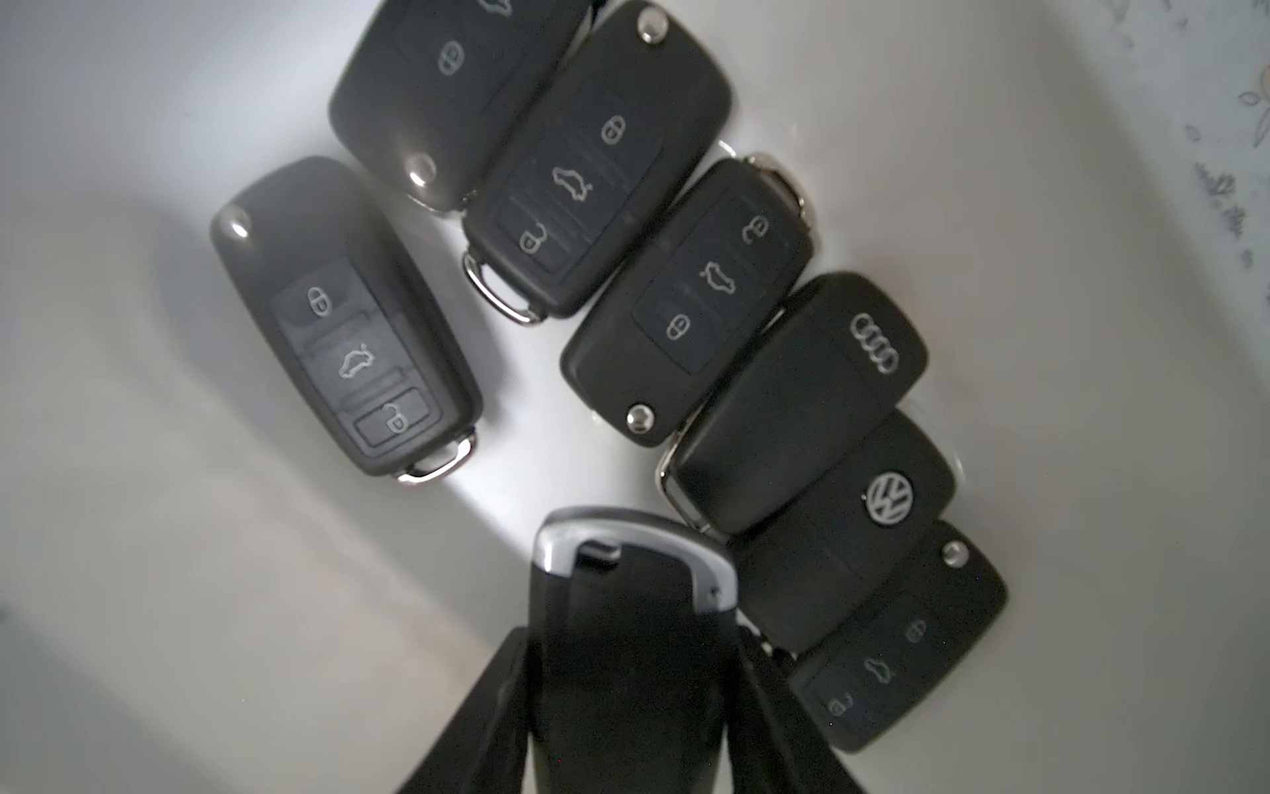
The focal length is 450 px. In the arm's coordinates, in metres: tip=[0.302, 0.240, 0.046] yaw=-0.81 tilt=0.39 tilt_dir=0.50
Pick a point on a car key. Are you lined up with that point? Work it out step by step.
Car key: at (632, 583)
Where the gripper would land: (630, 651)
Error right in the picture ≈ -0.001 m
Error up in the picture ≈ 0.019 m
Picture right, in the arm's axes = (cos(yaw), sin(yaw)) = (cos(-0.81), sin(-0.81)) = (0.689, -0.724)
Picture up, in the arm's axes = (-sin(yaw), cos(yaw)) = (0.724, 0.689)
Move = error right × picture right + error up × picture up = -0.001 × (0.689, -0.724) + 0.019 × (0.724, 0.689) = (0.013, 0.014) m
Goal = tip + move = (0.302, 0.240) + (0.013, 0.014) = (0.315, 0.254) m
Distance to move = √(0.013² + 0.014²) = 0.019 m
Lined up (within 0.02 m)? 0.019 < 0.02, so yes
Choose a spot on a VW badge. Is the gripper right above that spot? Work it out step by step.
VW badge: at (889, 499)
Where the gripper would land: (630, 651)
Error right in the picture ≈ 0.067 m
Error up in the picture ≈ 0.026 m
Picture right, in the arm's axes = (cos(yaw), sin(yaw)) = (cos(-0.81), sin(-0.81)) = (0.689, -0.724)
Picture up, in the arm's axes = (-sin(yaw), cos(yaw)) = (0.724, 0.689)
Move = error right × picture right + error up × picture up = 0.067 × (0.689, -0.724) + 0.026 × (0.724, 0.689) = (0.065, -0.031) m
Goal = tip + move = (0.302, 0.240) + (0.065, -0.031) = (0.367, 0.209) m
Distance to move = √(0.065² + (-0.031)²) = 0.072 m
Lined up (within 0.02 m)? 0.072 ≥ 0.02, so no
